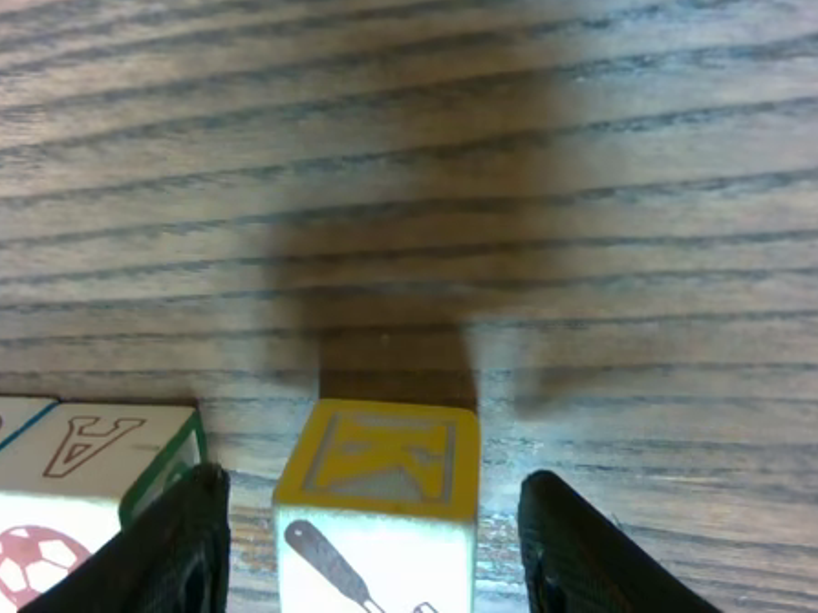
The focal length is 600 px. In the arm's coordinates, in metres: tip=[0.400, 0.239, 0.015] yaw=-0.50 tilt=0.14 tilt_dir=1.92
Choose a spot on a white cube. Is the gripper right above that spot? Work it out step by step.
White cube: pixel (50, 500)
Where the gripper would land: (390, 499)
Gap right in the picture: about -0.053 m
Gap up in the picture: about 0.001 m
Picture right, in the arm's axes = (cos(yaw), sin(yaw)) = (cos(-0.50), sin(-0.50)) = (0.878, -0.479)
Picture up, in the arm's axes = (-sin(yaw), cos(yaw)) = (0.479, 0.878)
Move = gap right * picture right + gap up * picture up = -0.053 * (0.878, -0.479) + 0.001 * (0.479, 0.878) = (-0.046, 0.026) m
New position = tip + move = (0.400, 0.239) + (-0.046, 0.026) = (0.354, 0.265) m
Distance to move = sqrt((-0.046)^2 + 0.026^2) = 0.053 m
Lined up (within 0.02 m)? 0.053 >= 0.02, so no
